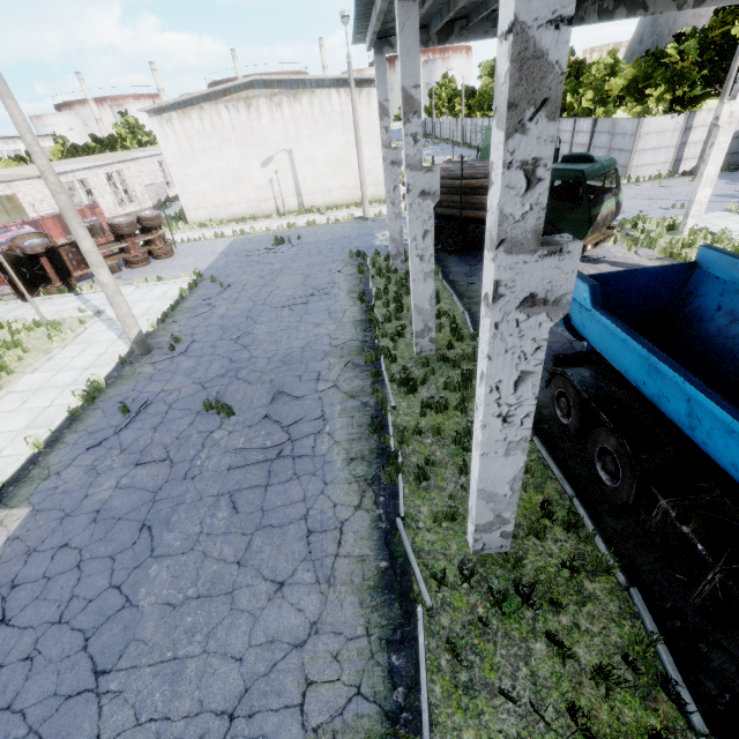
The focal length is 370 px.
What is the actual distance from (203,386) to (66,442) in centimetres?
350

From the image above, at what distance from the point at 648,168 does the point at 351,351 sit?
28075 millimetres

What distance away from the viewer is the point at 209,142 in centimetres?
2744

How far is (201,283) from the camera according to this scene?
18.6 m

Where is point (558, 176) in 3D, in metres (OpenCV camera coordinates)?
(6.55, -6.71, 12.83)

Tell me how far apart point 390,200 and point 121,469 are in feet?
42.6

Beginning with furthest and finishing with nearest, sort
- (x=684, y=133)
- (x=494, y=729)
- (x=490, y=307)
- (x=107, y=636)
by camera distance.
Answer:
(x=684, y=133) → (x=107, y=636) → (x=494, y=729) → (x=490, y=307)

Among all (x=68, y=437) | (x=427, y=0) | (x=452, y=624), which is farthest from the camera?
(x=68, y=437)

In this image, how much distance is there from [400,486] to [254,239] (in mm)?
22448

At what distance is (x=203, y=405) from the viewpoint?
9.66 metres

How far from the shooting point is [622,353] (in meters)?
5.66

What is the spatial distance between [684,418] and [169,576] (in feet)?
26.5

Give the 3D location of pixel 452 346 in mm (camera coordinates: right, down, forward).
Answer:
(2437, -665, 10906)

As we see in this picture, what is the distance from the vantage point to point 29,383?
12.1 metres

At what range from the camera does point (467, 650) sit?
492 centimetres

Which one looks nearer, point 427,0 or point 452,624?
point 452,624

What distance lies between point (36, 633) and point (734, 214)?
2842cm

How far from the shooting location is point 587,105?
31.6 m

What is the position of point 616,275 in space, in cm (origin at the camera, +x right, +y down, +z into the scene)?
(473, -181, 709)

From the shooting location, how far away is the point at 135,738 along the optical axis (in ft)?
15.0

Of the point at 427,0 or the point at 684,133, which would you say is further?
the point at 684,133

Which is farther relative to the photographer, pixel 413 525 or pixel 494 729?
pixel 413 525

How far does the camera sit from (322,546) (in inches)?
250
